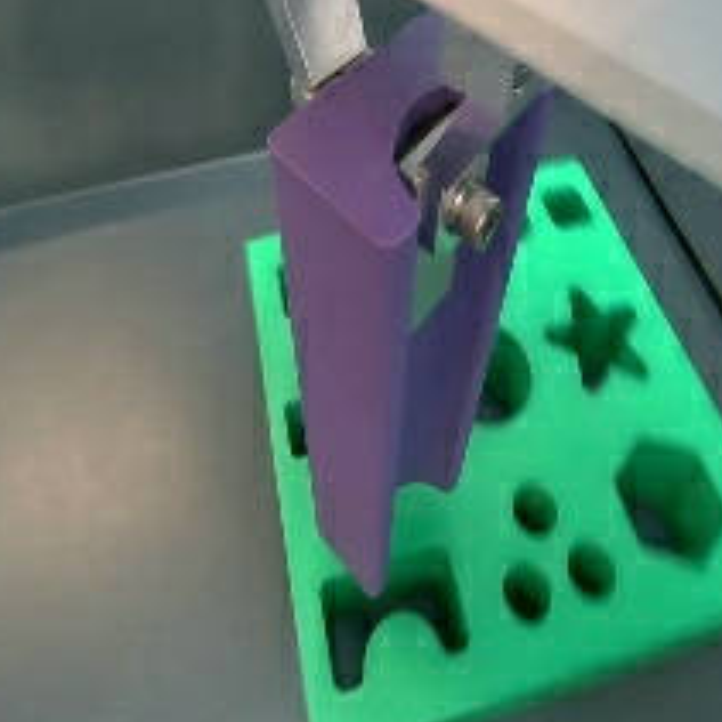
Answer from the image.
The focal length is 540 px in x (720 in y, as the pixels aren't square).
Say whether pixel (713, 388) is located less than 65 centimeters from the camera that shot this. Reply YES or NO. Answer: YES
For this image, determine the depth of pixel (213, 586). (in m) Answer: About 0.295 meters from the camera.
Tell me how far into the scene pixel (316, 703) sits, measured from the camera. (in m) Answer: Looks like 0.224 meters.
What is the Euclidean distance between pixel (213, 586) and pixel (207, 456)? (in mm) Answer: My estimate is 63 millimeters.
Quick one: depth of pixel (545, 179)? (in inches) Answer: 14.2 inches from the camera.
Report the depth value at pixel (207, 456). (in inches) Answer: Its depth is about 13.0 inches.
